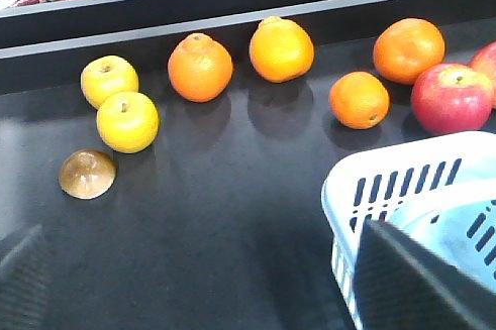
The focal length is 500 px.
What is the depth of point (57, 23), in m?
0.808
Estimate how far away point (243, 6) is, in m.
0.843
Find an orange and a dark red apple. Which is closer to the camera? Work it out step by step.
Orange: at (281, 46), depth ≈ 68.8 cm
Dark red apple: at (452, 99), depth ≈ 60.6 cm
Compare the depths: 60.6 < 68.8
Closer to the camera: dark red apple
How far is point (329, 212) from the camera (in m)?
0.432
